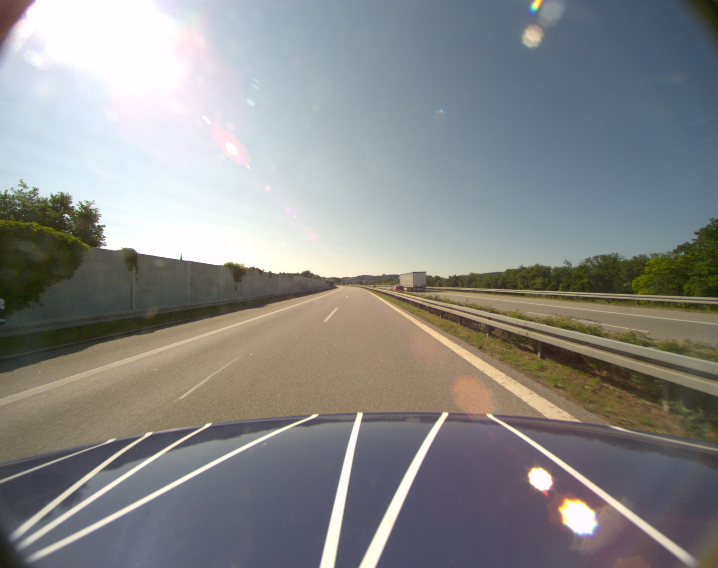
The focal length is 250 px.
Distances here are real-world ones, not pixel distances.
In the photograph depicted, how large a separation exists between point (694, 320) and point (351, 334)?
49.2 feet

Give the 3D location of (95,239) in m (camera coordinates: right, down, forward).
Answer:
(-16.59, -2.96, 15.77)

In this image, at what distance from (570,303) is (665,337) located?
12923mm

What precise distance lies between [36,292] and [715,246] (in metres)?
105

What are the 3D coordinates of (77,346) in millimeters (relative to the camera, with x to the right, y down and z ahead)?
(-8247, 1736, 7348)

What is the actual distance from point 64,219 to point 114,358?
49.3 ft

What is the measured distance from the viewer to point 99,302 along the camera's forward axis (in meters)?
10.4

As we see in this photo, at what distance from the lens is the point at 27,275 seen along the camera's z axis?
25.8 ft

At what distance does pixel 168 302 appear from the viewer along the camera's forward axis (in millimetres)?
14332

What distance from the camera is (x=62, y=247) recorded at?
28.9ft

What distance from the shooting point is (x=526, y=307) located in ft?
56.9

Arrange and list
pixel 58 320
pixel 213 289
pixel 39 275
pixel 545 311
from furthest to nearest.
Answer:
pixel 213 289, pixel 545 311, pixel 58 320, pixel 39 275

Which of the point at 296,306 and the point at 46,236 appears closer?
the point at 46,236

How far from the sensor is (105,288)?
10683mm

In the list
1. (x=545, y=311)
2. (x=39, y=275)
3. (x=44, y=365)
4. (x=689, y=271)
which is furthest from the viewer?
(x=689, y=271)

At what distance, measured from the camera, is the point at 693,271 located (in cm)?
6153

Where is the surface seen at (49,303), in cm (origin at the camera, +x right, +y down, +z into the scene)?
(-1076, 59, 874)

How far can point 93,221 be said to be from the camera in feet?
48.1

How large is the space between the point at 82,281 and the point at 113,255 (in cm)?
174

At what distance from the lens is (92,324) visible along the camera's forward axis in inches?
326

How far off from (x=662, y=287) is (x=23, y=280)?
376 ft

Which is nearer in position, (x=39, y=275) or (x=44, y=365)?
(x=44, y=365)

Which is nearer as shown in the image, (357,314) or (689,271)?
(357,314)
